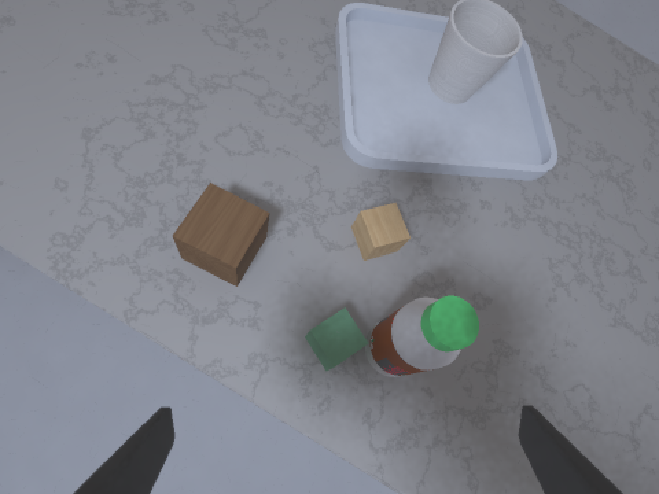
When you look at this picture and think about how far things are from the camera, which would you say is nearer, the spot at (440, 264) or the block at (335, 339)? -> the block at (335, 339)
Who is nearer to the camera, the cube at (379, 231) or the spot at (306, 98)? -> the cube at (379, 231)
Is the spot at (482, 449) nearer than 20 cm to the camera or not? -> no
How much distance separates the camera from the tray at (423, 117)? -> about 42.0 cm
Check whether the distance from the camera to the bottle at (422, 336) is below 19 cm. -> no
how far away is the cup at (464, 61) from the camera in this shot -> about 37.6 cm
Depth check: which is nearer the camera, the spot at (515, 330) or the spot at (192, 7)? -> the spot at (515, 330)
